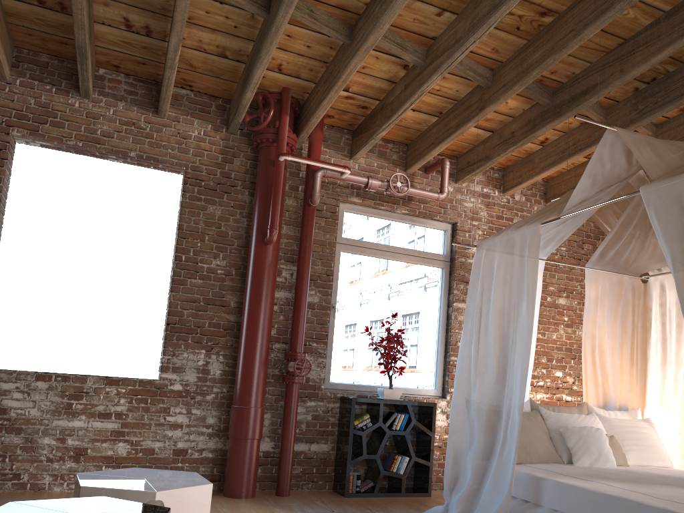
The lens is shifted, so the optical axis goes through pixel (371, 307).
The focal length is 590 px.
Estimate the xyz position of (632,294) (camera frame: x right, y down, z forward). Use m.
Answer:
(2.32, -0.12, 5.23)

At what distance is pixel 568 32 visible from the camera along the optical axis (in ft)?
12.5

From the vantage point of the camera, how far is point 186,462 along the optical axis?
4.82m

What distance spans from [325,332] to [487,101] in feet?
7.88

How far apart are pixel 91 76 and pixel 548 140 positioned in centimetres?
403

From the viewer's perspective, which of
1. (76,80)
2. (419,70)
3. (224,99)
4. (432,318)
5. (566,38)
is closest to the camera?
(566,38)

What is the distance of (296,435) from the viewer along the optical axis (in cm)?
521

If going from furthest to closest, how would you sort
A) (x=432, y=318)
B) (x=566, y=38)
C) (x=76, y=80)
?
(x=432, y=318), (x=76, y=80), (x=566, y=38)

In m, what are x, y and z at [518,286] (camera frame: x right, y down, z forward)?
(1.00, -0.14, 4.01)

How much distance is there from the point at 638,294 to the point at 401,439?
248cm

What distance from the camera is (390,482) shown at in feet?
17.9

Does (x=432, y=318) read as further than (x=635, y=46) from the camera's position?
Yes

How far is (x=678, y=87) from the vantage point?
14.4ft

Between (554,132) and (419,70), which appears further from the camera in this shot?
(554,132)

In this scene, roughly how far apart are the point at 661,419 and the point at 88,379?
4.71 metres

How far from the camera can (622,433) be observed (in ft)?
15.3

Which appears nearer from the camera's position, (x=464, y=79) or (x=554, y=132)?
(x=464, y=79)

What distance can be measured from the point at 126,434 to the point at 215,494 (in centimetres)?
85

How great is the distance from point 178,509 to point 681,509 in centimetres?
234

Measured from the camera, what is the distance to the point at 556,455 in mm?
4271

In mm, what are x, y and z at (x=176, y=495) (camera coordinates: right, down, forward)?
(-802, 777, 2436)

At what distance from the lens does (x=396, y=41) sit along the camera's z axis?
4.18 metres

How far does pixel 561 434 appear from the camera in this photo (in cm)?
442
